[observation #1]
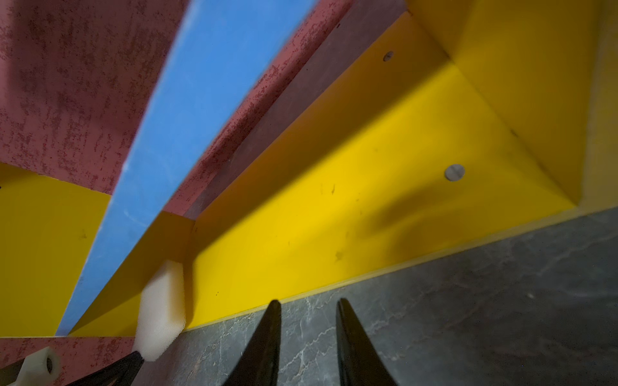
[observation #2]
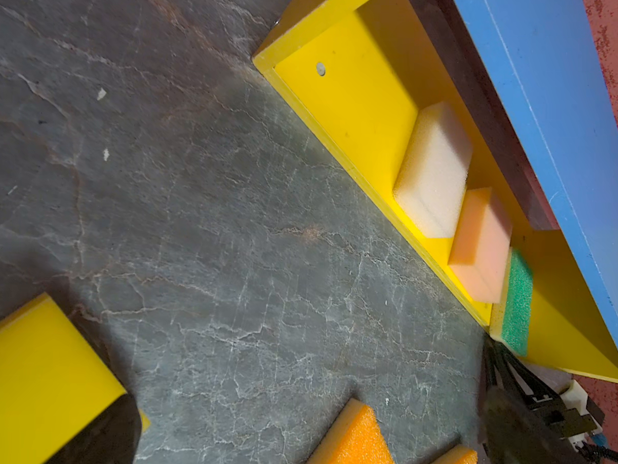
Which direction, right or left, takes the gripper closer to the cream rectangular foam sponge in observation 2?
Right

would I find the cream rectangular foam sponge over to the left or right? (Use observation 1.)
Left

